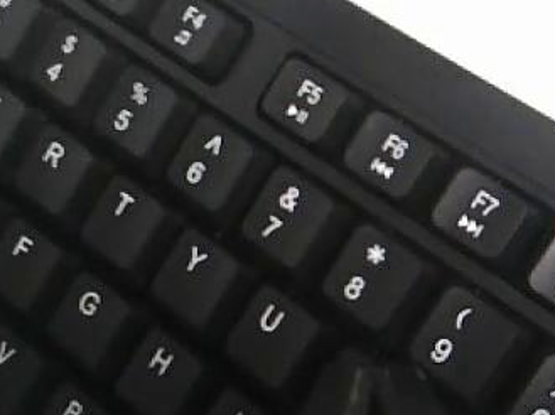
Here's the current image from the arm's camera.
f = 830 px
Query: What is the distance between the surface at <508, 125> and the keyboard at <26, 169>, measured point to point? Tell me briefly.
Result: Looks like 96 mm.
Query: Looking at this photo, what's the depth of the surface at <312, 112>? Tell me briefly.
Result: 150 mm or so.
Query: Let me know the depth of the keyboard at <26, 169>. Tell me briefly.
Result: Around 174 mm.
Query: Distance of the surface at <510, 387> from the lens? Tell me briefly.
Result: Estimated at 130 mm.
